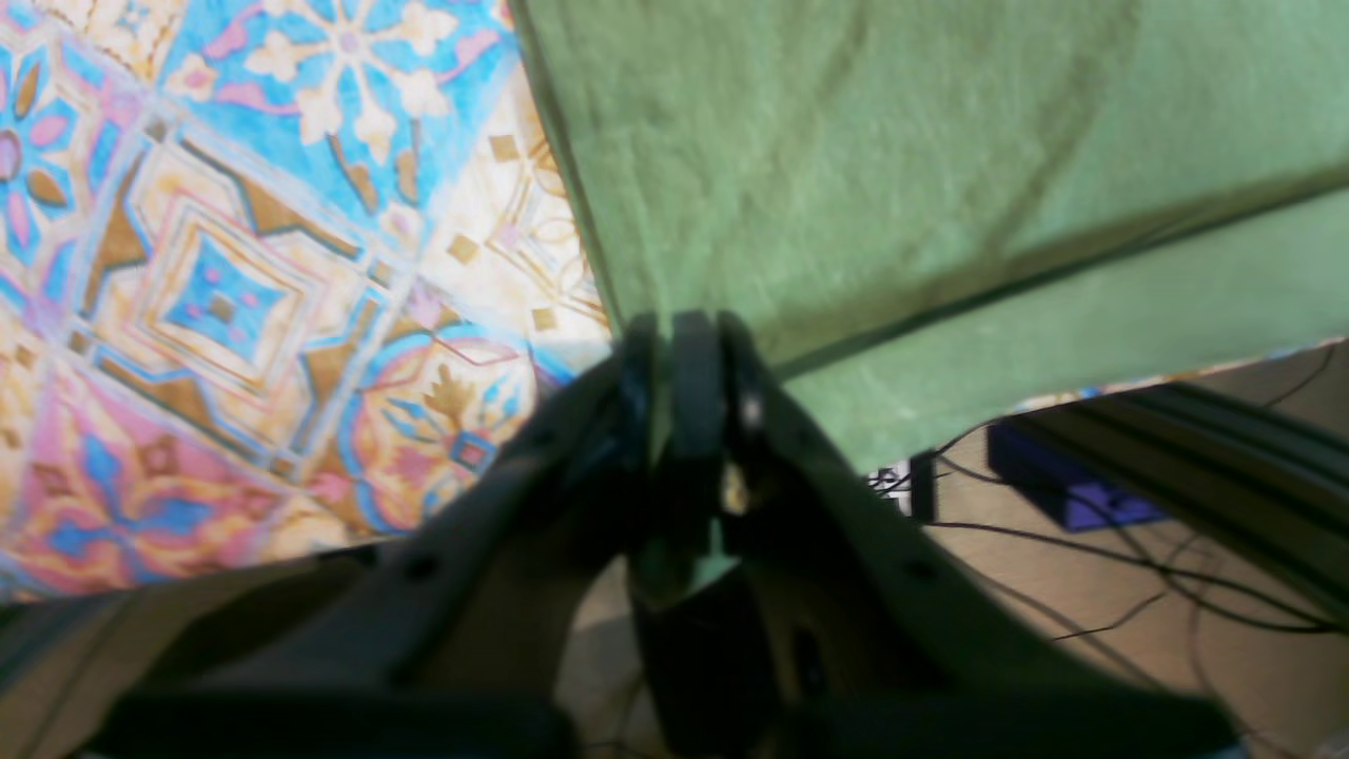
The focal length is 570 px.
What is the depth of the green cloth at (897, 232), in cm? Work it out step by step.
Physical span: about 24.8 cm
Edges: (582, 232), (1330, 232)
Span in pixels = 1330 - 582 = 748 px
Distance = focal length * physical span / span in pixels = 570 * 24.8 / 748 = 18.9 cm
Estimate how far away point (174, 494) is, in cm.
19.6
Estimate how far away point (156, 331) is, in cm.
18.2
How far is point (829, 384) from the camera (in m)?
0.193
